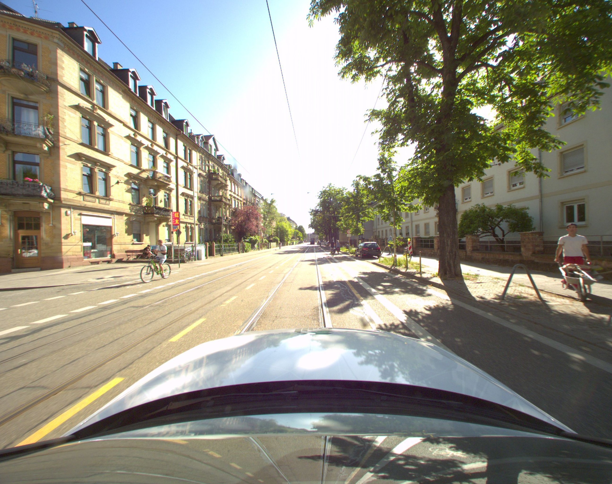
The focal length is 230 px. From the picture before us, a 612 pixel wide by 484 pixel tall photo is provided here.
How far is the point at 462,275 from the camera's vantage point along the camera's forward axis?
7.89m

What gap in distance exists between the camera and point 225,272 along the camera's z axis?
1154cm

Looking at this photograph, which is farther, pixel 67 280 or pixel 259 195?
pixel 259 195

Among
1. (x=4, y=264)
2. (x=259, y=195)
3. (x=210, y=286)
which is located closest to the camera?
(x=210, y=286)

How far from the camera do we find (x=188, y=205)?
101 ft

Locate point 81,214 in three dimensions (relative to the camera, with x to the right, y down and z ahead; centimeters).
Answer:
(-1655, -184, 1658)

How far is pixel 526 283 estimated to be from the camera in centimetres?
676

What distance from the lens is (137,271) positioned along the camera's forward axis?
1312cm

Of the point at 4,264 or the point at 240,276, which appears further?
the point at 4,264

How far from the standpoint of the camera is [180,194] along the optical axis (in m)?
29.1

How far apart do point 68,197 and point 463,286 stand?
2332 centimetres

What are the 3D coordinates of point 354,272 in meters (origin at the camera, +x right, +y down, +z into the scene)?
(2.09, 1.48, 10.68)

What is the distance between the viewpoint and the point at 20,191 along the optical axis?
13.6 m

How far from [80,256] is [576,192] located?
32.0m

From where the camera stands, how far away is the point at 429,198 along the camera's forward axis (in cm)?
854

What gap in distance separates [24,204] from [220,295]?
17.7 meters

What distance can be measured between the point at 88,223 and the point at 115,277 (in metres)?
13.2

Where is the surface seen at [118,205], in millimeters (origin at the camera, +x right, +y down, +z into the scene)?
(-16509, -2947, 19727)

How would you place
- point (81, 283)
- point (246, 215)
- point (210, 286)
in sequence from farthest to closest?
point (246, 215) → point (81, 283) → point (210, 286)

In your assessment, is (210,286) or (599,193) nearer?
(210,286)

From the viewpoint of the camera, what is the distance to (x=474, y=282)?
726 cm

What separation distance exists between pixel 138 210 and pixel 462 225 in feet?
93.5

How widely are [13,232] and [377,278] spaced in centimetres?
2169
